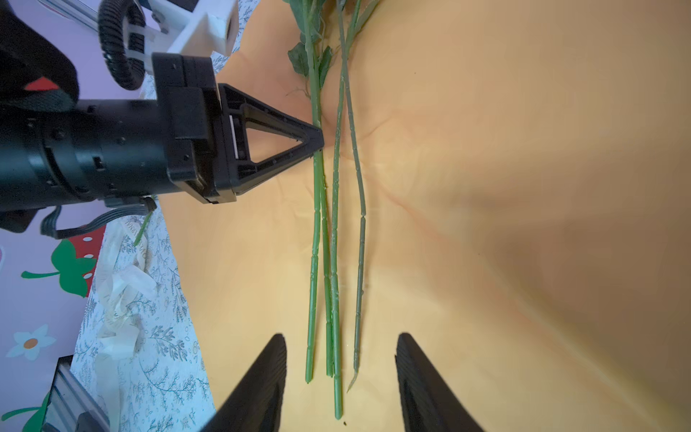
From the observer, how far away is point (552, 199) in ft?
0.484

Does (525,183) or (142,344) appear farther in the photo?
(142,344)

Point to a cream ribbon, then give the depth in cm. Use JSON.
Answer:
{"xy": [119, 296], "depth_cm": 41.3}

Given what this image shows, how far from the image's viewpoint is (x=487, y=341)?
151 millimetres

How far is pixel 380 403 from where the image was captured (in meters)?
0.177

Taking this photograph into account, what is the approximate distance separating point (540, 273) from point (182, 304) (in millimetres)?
398

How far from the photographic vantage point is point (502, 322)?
14.9cm

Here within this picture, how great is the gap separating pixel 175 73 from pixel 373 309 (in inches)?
7.60

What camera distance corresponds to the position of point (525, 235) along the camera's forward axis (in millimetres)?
151

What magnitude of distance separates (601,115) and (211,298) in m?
0.386

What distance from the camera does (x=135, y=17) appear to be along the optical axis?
160mm

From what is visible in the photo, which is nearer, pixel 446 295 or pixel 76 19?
pixel 446 295

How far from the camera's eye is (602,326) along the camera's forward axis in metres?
0.127

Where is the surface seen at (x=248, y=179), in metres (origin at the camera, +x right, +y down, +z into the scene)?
(-0.062, -0.019, 0.162)

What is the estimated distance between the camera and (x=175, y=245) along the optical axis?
1.232 feet

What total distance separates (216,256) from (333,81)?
24.7 cm

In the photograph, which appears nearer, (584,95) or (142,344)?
(584,95)

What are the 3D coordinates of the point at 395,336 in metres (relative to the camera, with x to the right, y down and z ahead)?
(0.040, 0.088, 0.180)
